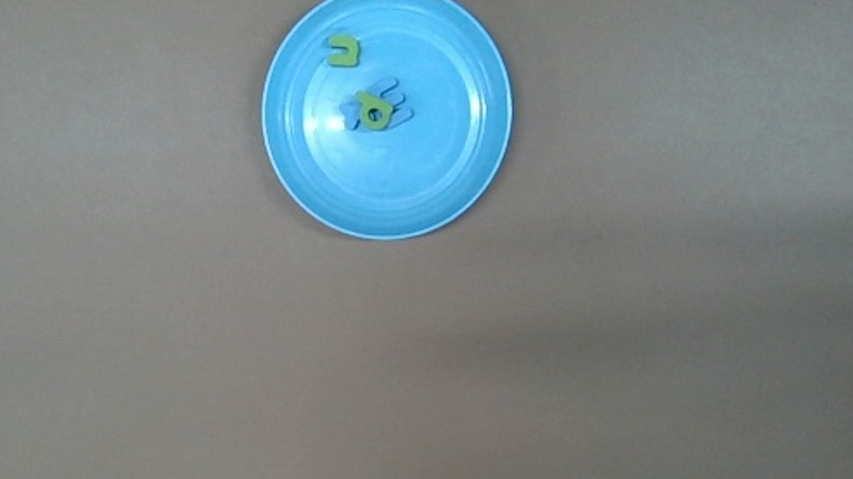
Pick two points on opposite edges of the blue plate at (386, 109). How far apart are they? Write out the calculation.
Physical size ≈ 19.7 cm
Opposite edges: (263, 111), (511, 111)
Apparent size = 511 - 263 = 248 px
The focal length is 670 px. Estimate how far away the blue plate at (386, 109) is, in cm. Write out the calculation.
Distance from the camera = focal length · physical size / apparent size = 670 · 19.7 / 248 = 53.2 cm
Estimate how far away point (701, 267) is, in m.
0.567
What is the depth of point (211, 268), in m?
0.589
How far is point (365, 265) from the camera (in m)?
0.582
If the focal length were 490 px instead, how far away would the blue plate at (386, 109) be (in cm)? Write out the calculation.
Distance from the camera = focal length · physical size / apparent size = 490 · 19.7 / 248 = 38.9 cm
